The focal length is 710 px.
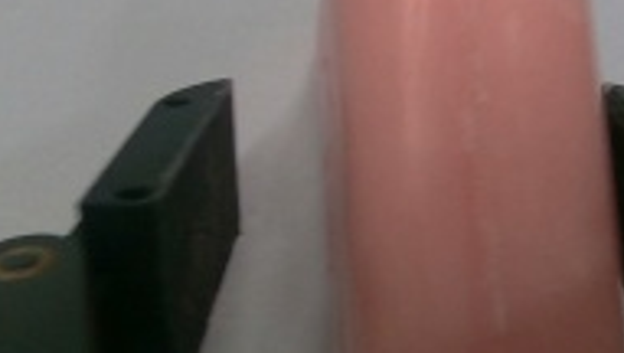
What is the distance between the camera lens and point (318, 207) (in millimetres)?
123

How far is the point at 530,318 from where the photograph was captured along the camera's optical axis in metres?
0.069

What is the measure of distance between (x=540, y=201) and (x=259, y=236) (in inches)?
2.40

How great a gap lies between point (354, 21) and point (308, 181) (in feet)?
0.161

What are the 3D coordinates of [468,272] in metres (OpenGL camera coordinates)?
(0.016, -0.010, -0.070)

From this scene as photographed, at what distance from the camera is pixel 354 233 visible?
0.256 feet

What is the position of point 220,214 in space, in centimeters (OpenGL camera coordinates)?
(-1.2, -0.5, -9.8)

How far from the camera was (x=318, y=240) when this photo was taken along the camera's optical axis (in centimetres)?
12.2

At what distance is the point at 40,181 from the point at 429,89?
77 millimetres

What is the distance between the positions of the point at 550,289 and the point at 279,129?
0.066 metres

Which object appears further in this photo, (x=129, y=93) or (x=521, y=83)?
(x=129, y=93)

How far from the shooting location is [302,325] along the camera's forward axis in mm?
120

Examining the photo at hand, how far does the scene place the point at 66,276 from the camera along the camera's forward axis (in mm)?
71

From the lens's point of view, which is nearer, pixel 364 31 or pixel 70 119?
pixel 364 31

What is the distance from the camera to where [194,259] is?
0.084m

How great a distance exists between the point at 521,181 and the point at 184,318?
3.9cm

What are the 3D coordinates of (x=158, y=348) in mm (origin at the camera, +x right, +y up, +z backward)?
(-16, -18, -77)

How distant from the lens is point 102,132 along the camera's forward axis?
124 mm

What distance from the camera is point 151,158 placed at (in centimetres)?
8.1

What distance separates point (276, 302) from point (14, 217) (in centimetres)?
4.6

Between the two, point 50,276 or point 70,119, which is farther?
point 70,119
